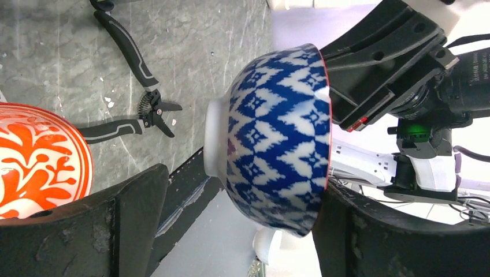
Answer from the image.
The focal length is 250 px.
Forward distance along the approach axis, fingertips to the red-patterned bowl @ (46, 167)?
That'd be 2.1 cm.
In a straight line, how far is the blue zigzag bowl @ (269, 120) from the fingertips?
It's 5.0 cm.
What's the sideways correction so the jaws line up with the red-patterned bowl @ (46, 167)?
Roughly 14.6 cm left.
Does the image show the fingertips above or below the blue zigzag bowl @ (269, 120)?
In the image, the fingertips are below the blue zigzag bowl @ (269, 120).
